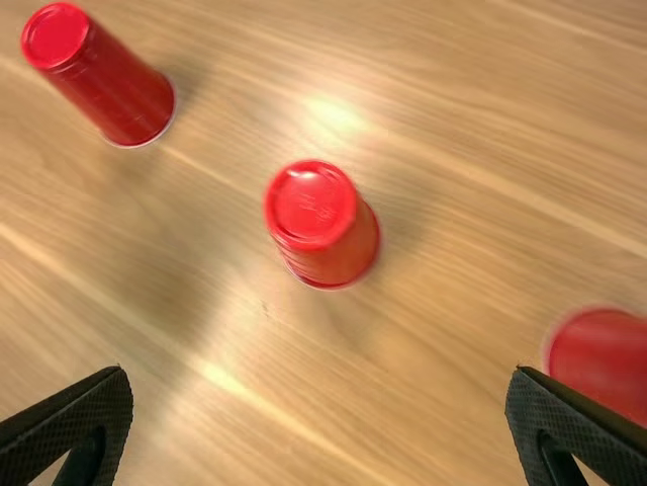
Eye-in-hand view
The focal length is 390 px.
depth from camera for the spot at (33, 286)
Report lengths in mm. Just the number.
405
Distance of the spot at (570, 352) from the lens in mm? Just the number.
296
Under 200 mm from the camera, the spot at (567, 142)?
Nope.
